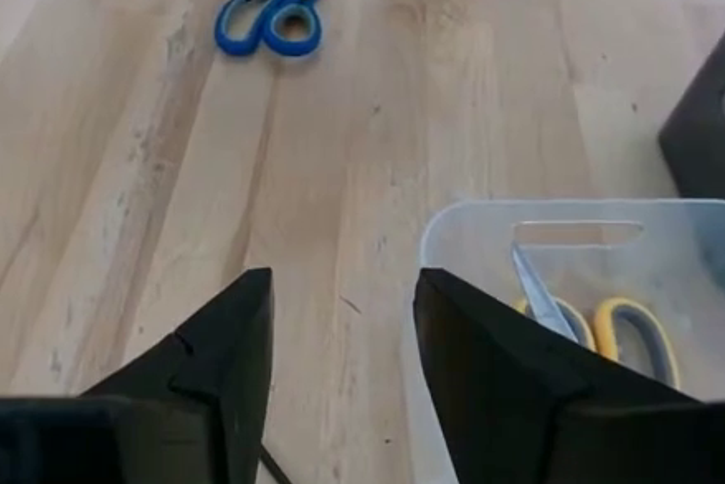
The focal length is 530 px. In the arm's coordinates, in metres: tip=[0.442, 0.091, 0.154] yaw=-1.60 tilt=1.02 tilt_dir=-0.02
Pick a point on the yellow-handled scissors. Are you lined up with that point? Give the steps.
Yellow-handled scissors: at (611, 327)
Going straight down, the gripper lands at: (323, 449)
Offset right in the image ≈ 0.132 m
Offset up in the image ≈ 0.047 m
Image right, in the arm's axes = (cos(yaw), sin(yaw)) = (cos(-1.60), sin(-1.60)) = (-0.029, -1.000)
Image up, in the arm's axes = (-sin(yaw), cos(yaw)) = (1.000, -0.029)
Move = offset right * image right + offset up * image up = 0.132 * (-0.029, -1.000) + 0.047 * (1.000, -0.029) = (0.043, -0.133) m
Goal = tip + move = (0.442, 0.091) + (0.043, -0.133) = (0.485, -0.042) m
Length of the move = sqrt(0.043^2 + (-0.133)^2) = 0.140 m
Lined up (within 0.02 m)? 0.140 >= 0.02, so no
